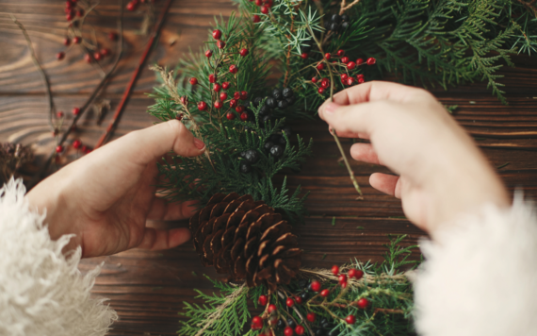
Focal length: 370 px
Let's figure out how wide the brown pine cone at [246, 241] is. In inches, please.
2
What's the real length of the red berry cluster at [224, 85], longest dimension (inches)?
2
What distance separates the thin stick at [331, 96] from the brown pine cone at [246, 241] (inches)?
4
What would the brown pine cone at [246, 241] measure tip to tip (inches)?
3
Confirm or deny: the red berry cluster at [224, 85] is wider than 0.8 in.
Yes.
